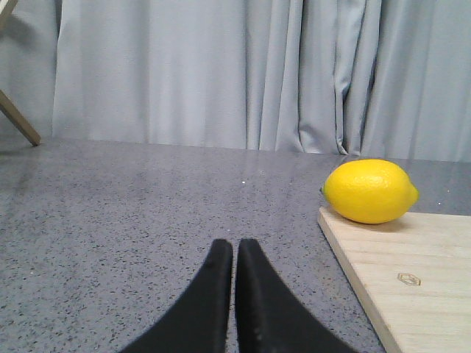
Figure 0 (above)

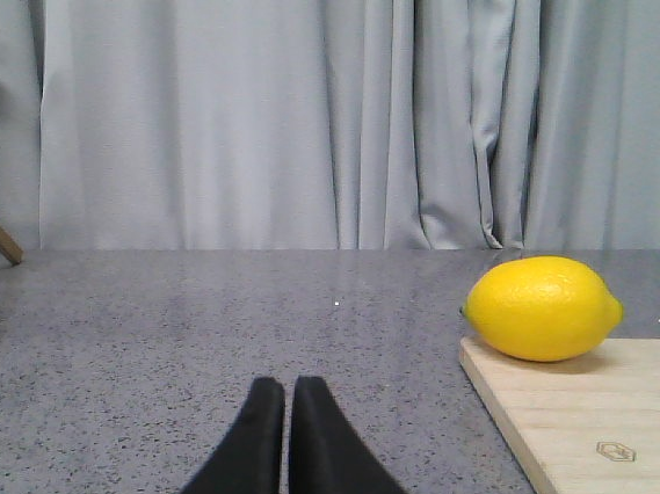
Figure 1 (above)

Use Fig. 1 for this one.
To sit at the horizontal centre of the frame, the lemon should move left.
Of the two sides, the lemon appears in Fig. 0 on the right.
